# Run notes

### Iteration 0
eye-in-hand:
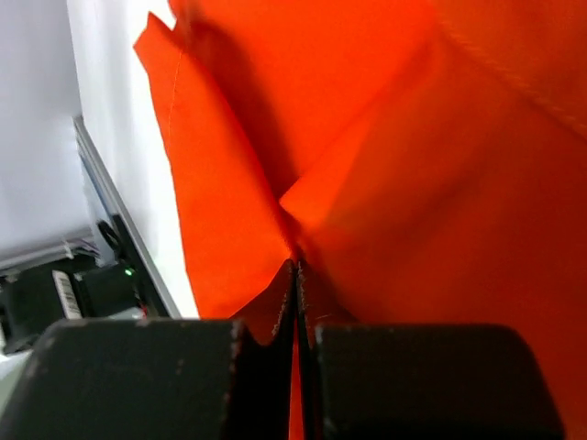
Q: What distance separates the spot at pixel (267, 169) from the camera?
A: approximately 19.2 cm
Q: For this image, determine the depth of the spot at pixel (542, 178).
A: approximately 10.3 cm
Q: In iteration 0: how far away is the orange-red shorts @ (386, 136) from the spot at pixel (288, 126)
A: approximately 6.1 cm
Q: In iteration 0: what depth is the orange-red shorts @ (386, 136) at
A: approximately 12.9 cm

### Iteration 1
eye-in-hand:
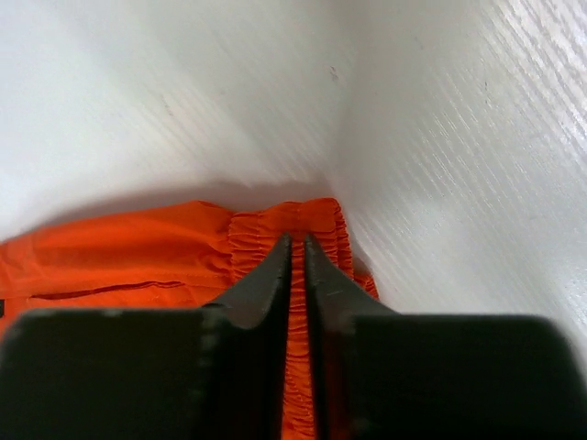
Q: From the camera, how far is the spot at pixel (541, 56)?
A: approximately 12.6 cm
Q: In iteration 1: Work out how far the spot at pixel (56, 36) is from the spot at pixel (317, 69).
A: approximately 14.9 cm
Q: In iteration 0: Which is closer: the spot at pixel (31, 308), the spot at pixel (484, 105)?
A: the spot at pixel (484, 105)
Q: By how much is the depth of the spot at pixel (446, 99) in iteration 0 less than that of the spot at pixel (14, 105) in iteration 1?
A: 11.1 cm
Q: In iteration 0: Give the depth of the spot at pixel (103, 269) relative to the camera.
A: approximately 44.5 cm
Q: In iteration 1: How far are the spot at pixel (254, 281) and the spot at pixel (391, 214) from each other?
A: approximately 8.9 cm
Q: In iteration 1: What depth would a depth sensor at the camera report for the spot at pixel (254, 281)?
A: approximately 10.4 cm
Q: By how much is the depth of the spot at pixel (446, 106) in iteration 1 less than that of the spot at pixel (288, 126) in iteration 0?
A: 3.1 cm
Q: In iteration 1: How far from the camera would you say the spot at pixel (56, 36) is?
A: approximately 19.2 cm
